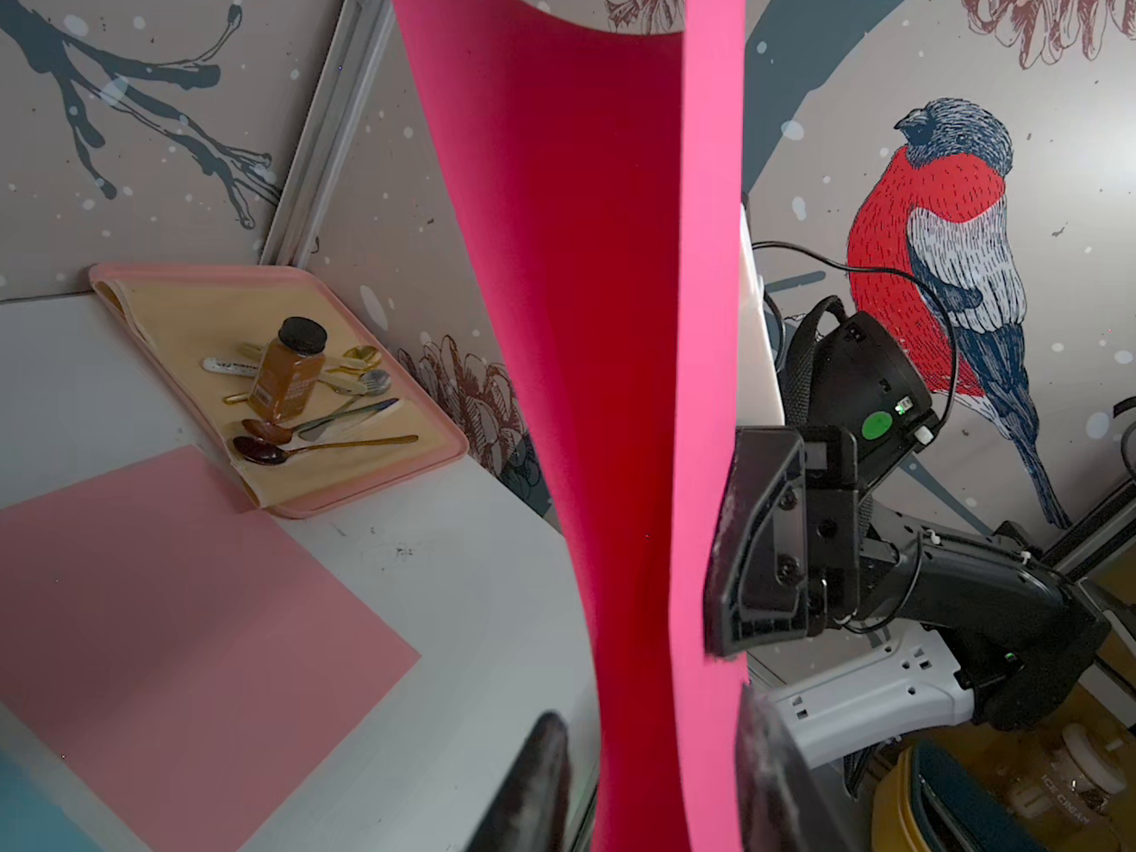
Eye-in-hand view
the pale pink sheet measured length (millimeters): 295
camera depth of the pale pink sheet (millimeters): 421
